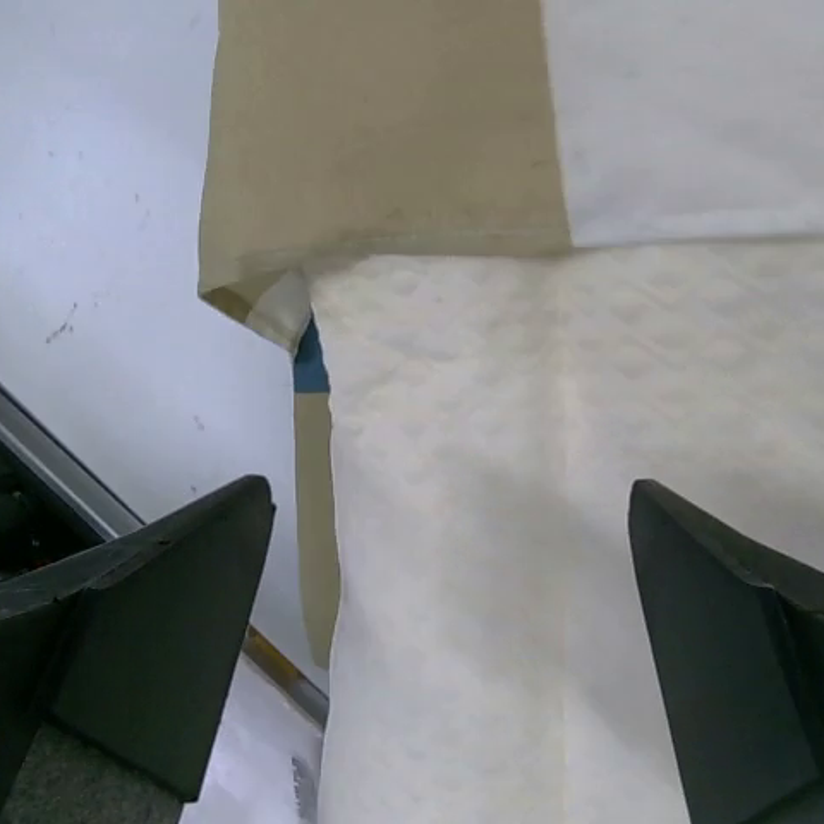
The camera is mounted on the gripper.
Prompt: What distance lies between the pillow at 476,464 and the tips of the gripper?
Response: My estimate: 7.3 centimetres.

